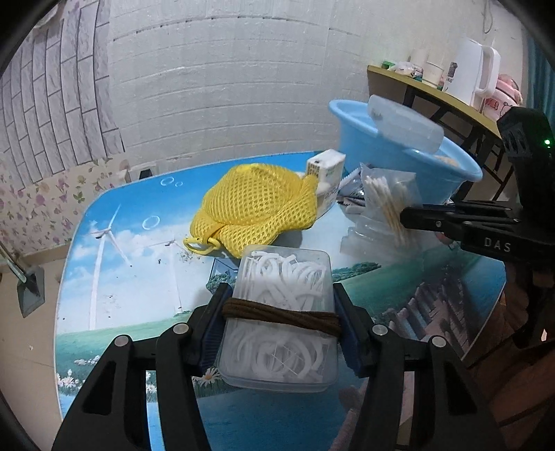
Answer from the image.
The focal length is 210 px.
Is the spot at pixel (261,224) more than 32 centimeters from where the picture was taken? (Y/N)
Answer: N
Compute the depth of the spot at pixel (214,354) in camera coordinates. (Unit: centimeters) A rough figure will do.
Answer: The camera is 8 centimeters from the spot at pixel (214,354).
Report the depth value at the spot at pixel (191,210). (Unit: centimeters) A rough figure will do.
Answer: 22 centimeters.
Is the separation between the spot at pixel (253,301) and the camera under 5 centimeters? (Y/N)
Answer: N
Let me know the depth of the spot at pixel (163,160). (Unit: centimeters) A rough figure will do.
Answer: I'd estimate 64 centimeters.
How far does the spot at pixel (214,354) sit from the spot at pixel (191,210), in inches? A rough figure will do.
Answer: About 7 inches apart.
